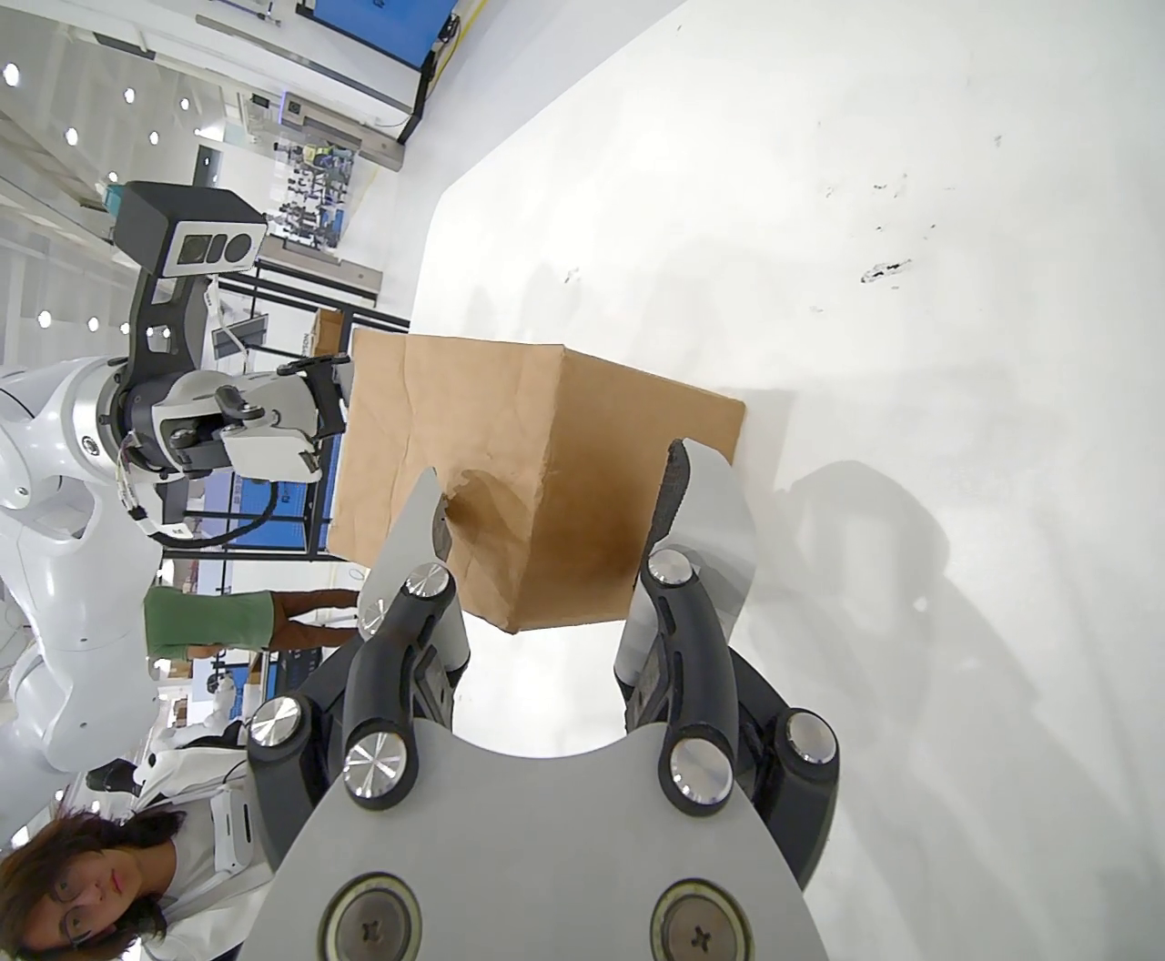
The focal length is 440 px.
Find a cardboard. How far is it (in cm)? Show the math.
Pixel: (543, 445)
Endpoints: (476, 615), (559, 346)
Span in the image = sqrt((559 - 476)^2 + (615 - 346)^2) = 282 px
Actual span: about 7.7 cm
Distance = focal length * actual span / span in the image = 440 * 7.7 / 282 = 12.0 cm
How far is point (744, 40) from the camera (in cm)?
16.6
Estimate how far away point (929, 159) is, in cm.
10.8
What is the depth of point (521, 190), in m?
0.344
